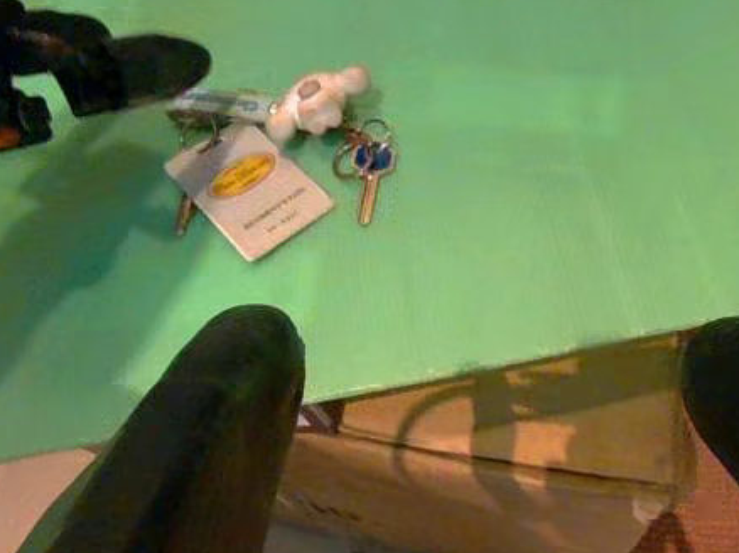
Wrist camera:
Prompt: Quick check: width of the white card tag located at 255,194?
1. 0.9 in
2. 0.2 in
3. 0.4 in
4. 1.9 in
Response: 4

